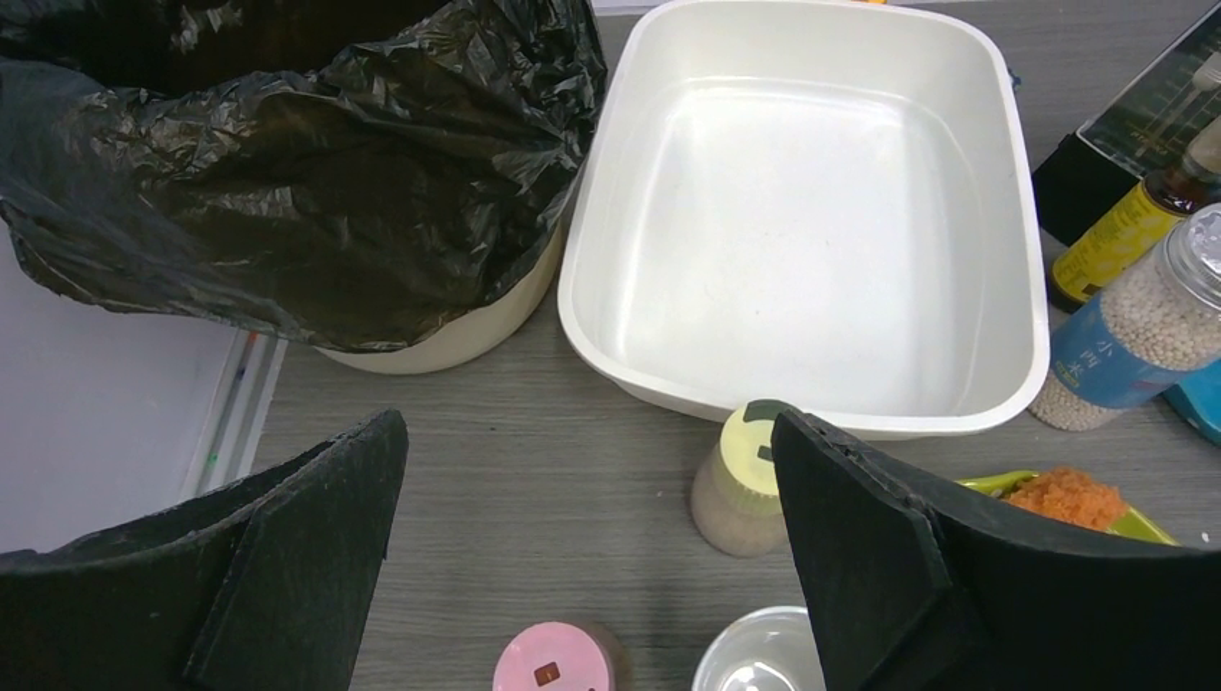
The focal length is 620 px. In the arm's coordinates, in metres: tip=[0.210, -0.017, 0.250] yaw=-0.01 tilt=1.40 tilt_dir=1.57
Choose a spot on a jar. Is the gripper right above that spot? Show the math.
Jar: pixel (1138, 339)
Going straight down, the gripper lands at: (626, 588)
Gap right in the image ≈ 0.264 m
Gap up in the image ≈ 0.100 m
Image right, in the arm's axes = (cos(yaw), sin(yaw)) = (cos(-0.01), sin(-0.01)) = (1.000, -0.010)
Image up, in the arm's axes = (-sin(yaw), cos(yaw)) = (0.010, 1.000)
Move = gap right * image right + gap up * image up = 0.264 * (1.000, -0.010) + 0.100 * (0.010, 1.000) = (0.265, 0.097) m
Goal = tip + move = (0.210, -0.017) + (0.265, 0.097) = (0.475, 0.080) m
Distance to move = sqrt(0.265^2 + 0.097^2) = 0.282 m
Lined up (within 0.02 m)? 0.282 >= 0.02, so no
